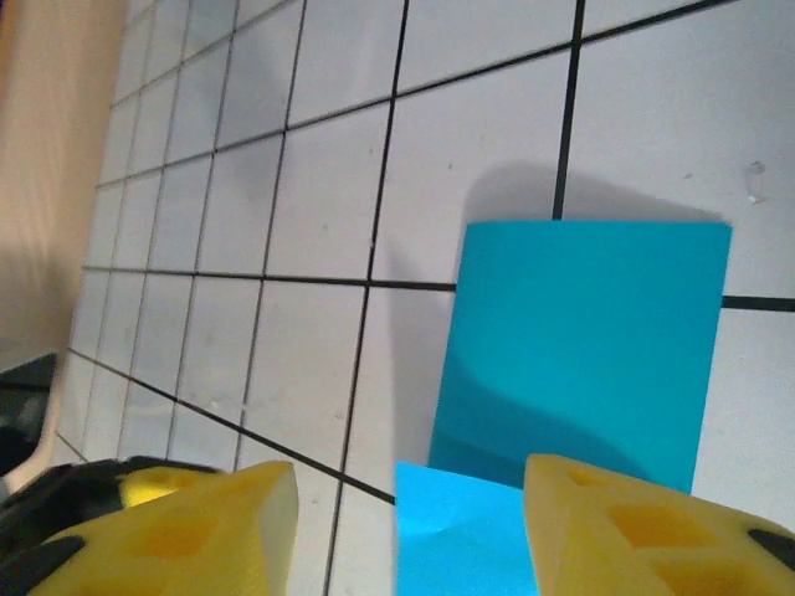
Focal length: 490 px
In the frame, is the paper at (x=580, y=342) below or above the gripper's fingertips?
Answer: Above.
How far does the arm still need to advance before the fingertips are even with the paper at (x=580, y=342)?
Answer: About 8.4cm.
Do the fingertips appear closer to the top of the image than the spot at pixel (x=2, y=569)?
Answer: Yes.
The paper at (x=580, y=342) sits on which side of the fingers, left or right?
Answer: Right.
